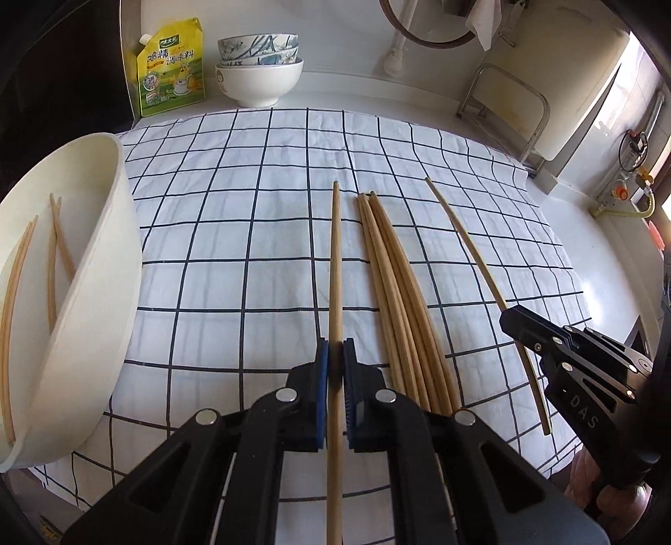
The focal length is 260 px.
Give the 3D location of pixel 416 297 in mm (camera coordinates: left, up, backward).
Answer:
(-55, -11, -169)

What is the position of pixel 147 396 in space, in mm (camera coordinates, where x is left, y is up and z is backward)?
(114, -70, -114)

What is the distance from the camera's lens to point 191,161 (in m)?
0.225

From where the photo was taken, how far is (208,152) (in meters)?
0.234

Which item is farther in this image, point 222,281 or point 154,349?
point 222,281

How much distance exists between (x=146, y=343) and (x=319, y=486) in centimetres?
13.6

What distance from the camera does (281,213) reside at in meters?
0.201

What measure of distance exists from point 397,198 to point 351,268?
10.2 centimetres

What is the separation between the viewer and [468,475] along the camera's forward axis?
46mm

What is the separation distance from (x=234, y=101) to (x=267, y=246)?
0.327 m

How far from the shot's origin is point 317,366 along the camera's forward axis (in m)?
0.096

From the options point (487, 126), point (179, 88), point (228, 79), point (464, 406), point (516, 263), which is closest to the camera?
point (464, 406)

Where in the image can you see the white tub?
(84,294)

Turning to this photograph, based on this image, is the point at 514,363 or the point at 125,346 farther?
the point at 514,363

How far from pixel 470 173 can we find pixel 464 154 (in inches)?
1.48

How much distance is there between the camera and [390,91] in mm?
403

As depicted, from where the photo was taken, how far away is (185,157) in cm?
22.7

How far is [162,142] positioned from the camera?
0.236 m
